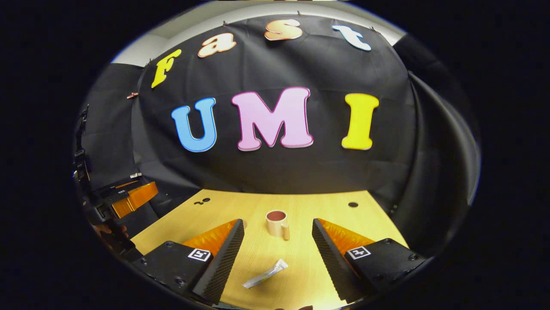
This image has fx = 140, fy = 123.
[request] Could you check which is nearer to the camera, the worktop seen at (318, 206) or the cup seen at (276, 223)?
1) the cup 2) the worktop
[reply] 1
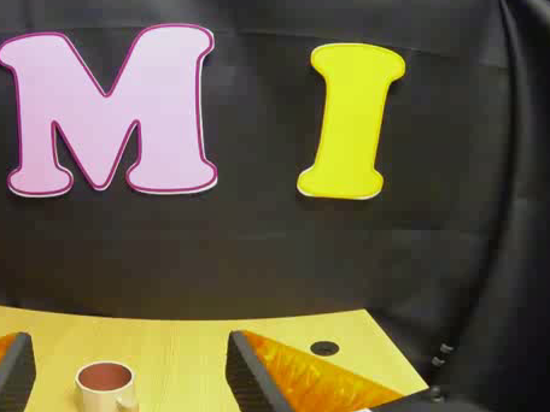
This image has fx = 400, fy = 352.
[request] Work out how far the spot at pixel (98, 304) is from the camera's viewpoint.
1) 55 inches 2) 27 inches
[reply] 2
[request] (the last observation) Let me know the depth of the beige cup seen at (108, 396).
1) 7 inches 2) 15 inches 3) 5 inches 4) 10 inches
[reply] 2
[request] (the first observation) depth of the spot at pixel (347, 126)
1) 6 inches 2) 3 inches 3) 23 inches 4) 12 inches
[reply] 3
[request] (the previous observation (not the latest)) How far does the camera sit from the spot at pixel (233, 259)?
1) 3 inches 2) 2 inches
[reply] 1
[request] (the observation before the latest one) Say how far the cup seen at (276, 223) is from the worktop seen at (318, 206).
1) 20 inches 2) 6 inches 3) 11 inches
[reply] 3
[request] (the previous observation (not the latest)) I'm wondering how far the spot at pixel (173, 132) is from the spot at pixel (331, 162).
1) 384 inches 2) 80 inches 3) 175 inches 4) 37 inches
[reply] 4
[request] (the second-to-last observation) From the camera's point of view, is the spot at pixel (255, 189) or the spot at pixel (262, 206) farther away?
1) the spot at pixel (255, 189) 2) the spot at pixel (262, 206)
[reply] 1
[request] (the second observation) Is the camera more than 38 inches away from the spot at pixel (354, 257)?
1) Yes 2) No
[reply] 2
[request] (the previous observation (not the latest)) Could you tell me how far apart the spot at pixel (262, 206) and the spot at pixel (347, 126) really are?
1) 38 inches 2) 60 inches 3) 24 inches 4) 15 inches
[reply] 3
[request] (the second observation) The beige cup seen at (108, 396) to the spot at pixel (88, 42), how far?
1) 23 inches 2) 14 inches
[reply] 1
